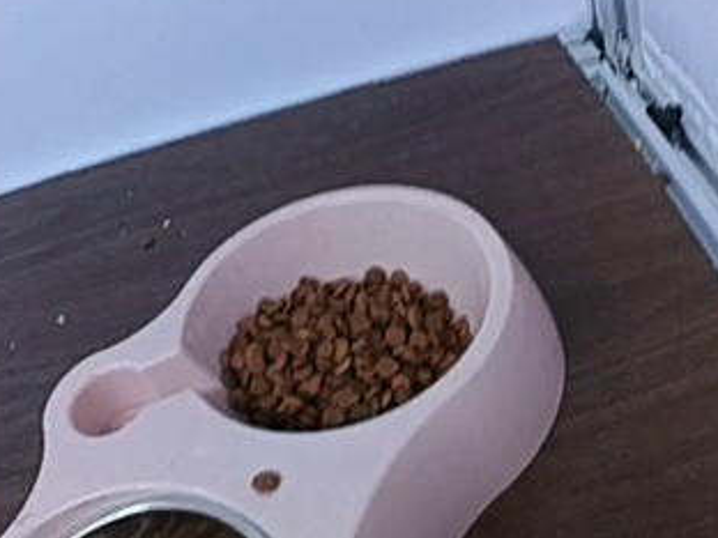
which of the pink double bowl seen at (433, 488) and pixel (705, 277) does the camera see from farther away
pixel (705, 277)
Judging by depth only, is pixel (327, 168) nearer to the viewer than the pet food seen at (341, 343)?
no
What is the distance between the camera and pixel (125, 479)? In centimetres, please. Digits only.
25.4
